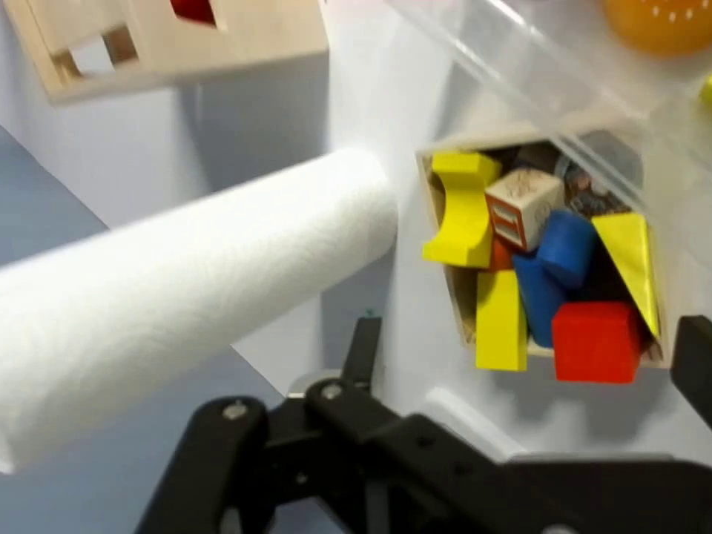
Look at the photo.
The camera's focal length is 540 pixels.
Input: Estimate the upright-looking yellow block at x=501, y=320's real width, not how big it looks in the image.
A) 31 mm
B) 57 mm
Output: A)
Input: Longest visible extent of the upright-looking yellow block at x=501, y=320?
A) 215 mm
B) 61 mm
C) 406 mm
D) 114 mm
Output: B)
